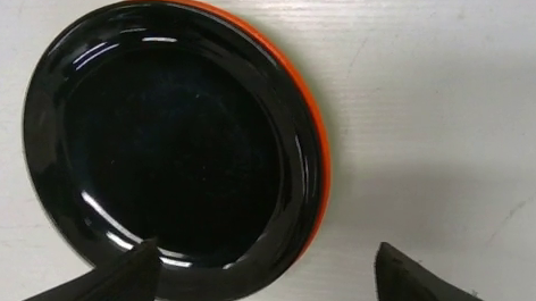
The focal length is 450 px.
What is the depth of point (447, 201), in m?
0.217
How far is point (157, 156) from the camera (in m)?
0.219
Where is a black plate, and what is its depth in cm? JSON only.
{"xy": [173, 128], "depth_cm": 21.2}
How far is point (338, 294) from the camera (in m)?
0.248
